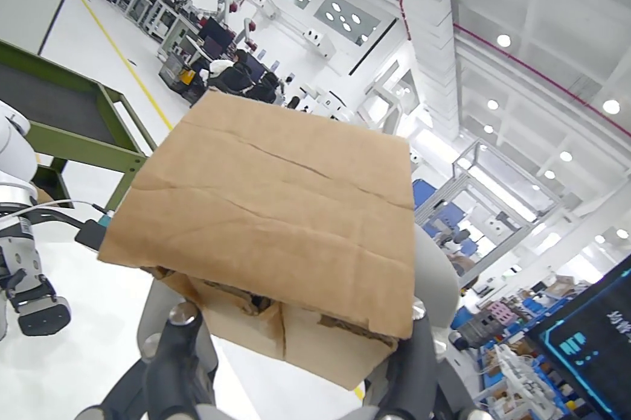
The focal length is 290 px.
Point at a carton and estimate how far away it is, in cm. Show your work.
Position in the image: (278, 232)
Edge pixels: (140, 170), (413, 279)
Span in the image = √((413 - 140)² + (279 - 170)²) = 294 px
Actual span ≈ 8.2 cm
Distance from the camera = focal length × actual span / span in the image = 290 × 8.2 / 294 = 8.1 cm
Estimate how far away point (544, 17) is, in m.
3.16
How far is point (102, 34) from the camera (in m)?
3.85
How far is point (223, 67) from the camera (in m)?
3.64
